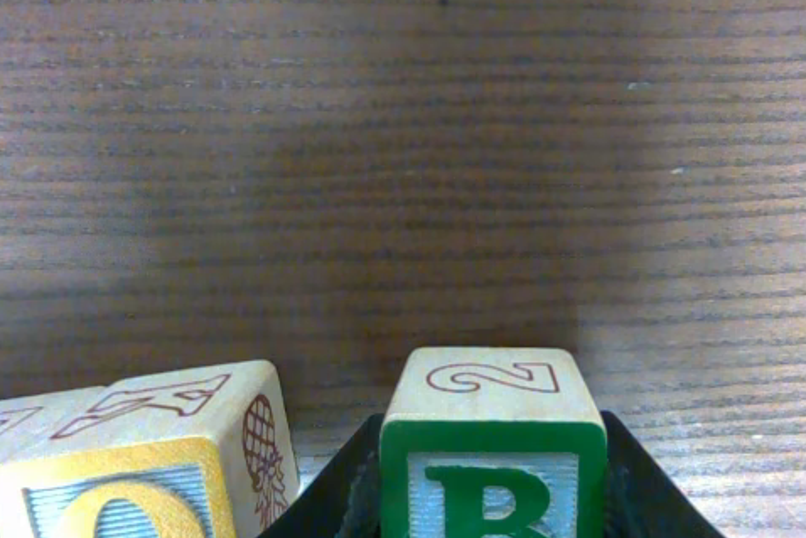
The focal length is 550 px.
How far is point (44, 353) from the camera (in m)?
0.097
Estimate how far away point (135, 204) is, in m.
0.095
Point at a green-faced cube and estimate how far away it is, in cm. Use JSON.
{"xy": [493, 429], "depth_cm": 7.1}
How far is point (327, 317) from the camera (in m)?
0.101
